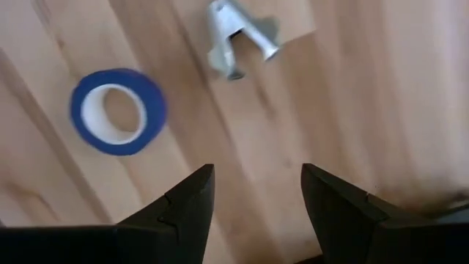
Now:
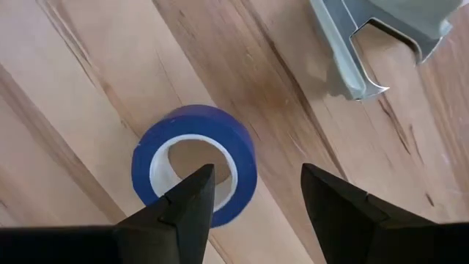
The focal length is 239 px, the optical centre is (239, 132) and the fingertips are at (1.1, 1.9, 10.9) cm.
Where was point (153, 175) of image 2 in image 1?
[86, 110]
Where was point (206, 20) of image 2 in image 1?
[140, 11]
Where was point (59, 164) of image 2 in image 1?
[12, 94]
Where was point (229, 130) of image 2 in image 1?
[147, 90]
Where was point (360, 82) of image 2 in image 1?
[225, 66]
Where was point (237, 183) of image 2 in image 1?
[147, 126]
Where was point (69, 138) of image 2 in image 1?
[24, 75]
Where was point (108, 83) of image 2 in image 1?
[63, 42]
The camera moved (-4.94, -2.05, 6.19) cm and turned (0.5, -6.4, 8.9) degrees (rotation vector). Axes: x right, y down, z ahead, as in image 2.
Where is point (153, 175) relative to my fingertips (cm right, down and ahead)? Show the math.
Match in image 1: (86, 110)
Lens distortion: small
Corrected for the turn = (86, 110) rotated by (-0.5, 6.4, -8.9) degrees = (120, 134)
Disparity in y = 134 − 175 = -41 px
Pixels from centre = 134 − 132 = 2 px
Depth = (focal length × move down − pixels from centre × move ahead) / disparity = (239 × (-2.05) − 2 × 6.19) / (-41) = (-489.95 − 12.38) / (-41) = -502.33 / (-41) = 12.3 cm
Right of the camera = (x − centre x) × depth / focal length = (153 − 239) × 12.3 / 239 = -4.4 cm
Down from the camera = (y − centre y) × depth / focal length = (175 − 132) × 12.3 / 239 = 2.2 cm
Offset = (right, down, depth) − fingertips = (-4.4, 2.2, 12.3) − (1.1, 1.9, 10.9) = (-5.5, 0.3, 1.4) cm
If I closed now, would that point be between the fingertips? no
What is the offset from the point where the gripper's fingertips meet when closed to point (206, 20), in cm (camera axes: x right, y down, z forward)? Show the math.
Match in image 1: (140, 11)
Lens distortion: small
Corrected for the turn = (140, 11) rotated by (-0.5, 6.4, -8.9) degrees = (154, 33)
Disparity in x = 154 − 206 = -52 px
Pixels from centre = 154 − 239 = -85 px
Depth = (focal length × move right − pixels from centre × move ahead) / disparity = (239 × (-4.94) − (-85) × 6.19) / (-52) = (-1180.66 − (-526.15)) / (-52) = -654.51 / (-52) = 12.6 cm
Right of the camera = (x − centre x) × depth / focal length = (206 − 239) × 12.6 / 239 = -1.7 cm
Down from the camera = (y − centre y) × depth / focal length = (20 − 132) × 12.6 / 239 = -5.9 cm
Offset = (right, down, depth) − fingertips = (-1.7, -5.9, 12.6) − (1.1, 1.9, 10.9) = (-2.8, -7.8, 1.7) cm
If I closed now, would that point be between the fingertips? no
